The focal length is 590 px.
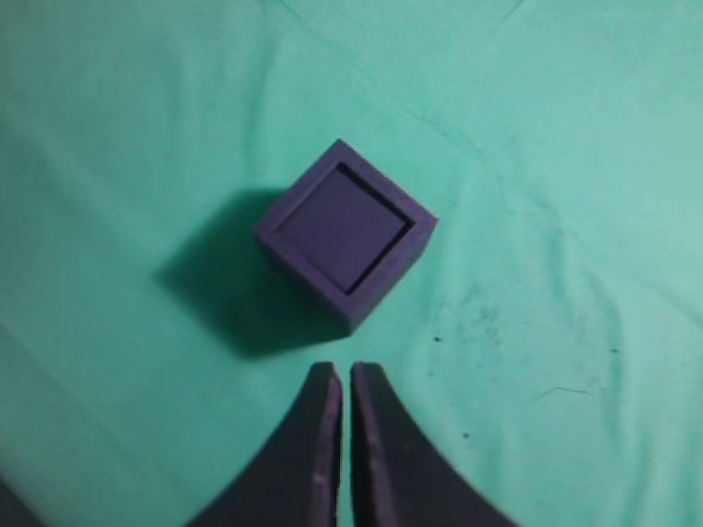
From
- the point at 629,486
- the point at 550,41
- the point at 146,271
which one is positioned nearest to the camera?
the point at 629,486

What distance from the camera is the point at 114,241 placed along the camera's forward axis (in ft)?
1.46

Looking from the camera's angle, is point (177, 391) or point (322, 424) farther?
point (177, 391)

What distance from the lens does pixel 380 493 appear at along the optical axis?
0.07m

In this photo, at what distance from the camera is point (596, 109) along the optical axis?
1.540 feet

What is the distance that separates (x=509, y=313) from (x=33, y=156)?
1.252ft

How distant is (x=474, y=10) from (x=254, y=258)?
277 mm

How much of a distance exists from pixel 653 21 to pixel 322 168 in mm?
325

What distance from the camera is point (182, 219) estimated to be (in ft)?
1.47

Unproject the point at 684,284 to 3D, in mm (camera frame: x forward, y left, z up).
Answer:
(433, -238, -15)

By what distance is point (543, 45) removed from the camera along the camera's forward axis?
484 millimetres

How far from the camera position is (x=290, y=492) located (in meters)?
0.07

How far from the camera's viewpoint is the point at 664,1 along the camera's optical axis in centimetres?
49.4

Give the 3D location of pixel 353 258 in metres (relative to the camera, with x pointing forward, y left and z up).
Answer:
(0.355, -0.001, 0.003)

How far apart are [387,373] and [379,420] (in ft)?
1.08

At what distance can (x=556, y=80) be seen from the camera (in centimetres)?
47.6

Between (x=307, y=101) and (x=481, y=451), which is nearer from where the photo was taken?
(x=481, y=451)

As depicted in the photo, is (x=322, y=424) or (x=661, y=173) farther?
(x=661, y=173)

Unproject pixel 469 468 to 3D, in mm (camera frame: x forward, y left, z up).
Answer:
(401, -77, -134)

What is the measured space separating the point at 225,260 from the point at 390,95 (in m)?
0.18

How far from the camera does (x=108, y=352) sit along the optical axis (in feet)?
1.39

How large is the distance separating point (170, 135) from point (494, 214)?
0.26 meters

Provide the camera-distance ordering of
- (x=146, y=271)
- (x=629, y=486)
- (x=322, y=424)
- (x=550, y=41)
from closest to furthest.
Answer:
(x=322, y=424) → (x=629, y=486) → (x=146, y=271) → (x=550, y=41)
